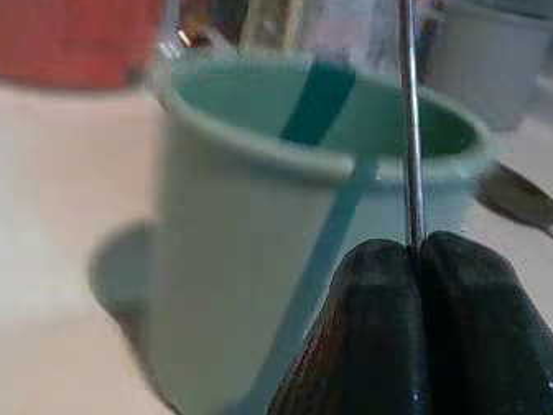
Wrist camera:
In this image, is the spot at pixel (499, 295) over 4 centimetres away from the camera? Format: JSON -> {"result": true}
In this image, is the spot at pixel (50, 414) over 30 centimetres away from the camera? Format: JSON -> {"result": false}
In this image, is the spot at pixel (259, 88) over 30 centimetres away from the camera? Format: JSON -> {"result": false}
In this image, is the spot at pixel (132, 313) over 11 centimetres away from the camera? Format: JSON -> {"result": true}
